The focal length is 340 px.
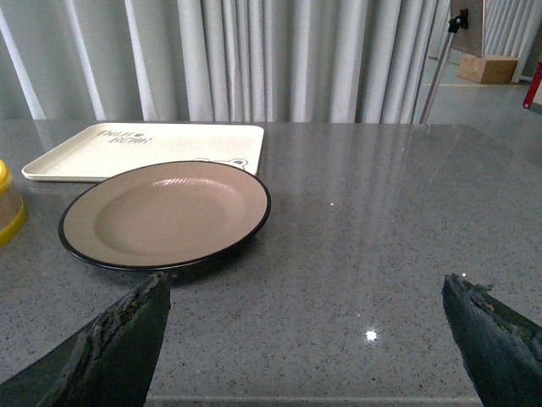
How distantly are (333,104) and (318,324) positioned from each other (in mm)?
629

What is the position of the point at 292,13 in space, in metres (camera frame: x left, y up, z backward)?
(-0.044, 0.409, -0.708)

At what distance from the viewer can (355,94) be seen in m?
0.781

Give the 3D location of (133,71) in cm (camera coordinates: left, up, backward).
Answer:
(31.6, 31.1, -76.5)

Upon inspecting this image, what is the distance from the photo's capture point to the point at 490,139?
69.3 centimetres

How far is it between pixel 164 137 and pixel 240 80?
0.716 ft

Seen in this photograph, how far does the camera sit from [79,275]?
341mm

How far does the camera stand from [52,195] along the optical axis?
1.595 ft

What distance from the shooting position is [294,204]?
18.45 inches

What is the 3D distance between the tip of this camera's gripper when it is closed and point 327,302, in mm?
226

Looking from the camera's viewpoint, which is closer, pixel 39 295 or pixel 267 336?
pixel 267 336

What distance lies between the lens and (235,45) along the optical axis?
0.717 m

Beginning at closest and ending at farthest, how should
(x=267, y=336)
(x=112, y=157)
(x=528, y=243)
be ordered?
(x=267, y=336) < (x=528, y=243) < (x=112, y=157)

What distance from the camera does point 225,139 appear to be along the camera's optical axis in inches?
26.75

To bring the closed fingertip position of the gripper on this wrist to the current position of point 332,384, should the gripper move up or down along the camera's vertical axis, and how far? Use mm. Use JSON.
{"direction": "down", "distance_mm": 105}

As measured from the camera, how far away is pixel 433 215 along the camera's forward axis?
444mm

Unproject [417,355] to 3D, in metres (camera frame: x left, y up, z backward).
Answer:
(-0.115, -0.116, -0.263)

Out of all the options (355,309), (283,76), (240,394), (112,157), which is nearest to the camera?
(240,394)

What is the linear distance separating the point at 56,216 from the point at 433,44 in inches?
31.08

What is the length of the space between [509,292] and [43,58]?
37.07 inches

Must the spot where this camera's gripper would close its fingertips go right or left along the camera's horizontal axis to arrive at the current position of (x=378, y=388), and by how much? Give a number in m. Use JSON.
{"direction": "right", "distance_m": 0.069}

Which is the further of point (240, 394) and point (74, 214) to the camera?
point (74, 214)

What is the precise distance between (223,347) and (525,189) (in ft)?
1.663

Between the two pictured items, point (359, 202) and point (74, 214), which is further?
point (359, 202)

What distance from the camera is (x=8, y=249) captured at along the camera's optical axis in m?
0.379

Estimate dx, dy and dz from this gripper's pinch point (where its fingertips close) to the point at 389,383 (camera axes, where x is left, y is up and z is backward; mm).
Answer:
(-78, -105, -143)

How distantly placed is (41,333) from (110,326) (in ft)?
0.892
